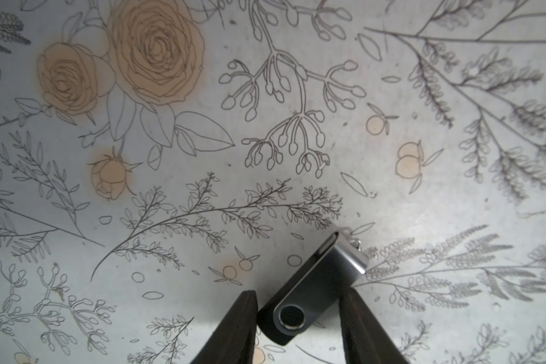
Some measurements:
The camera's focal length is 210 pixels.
**From the fingertips, how would one move along the gripper's axes to arrive at the black swivel usb flash drive at x=315, y=282?**
0.8 centimetres right, then 1.5 centimetres up, then 0.4 centimetres back

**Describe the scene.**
A small dark swivel-style USB drive with a metal cover lies on a pale surface printed with line-drawn leaves, branches and orange-tinted flowers. Two dark gripper fingers reach in from the bottom edge, close to the drive.

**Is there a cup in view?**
No, there isn't.

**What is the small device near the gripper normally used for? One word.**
Storage

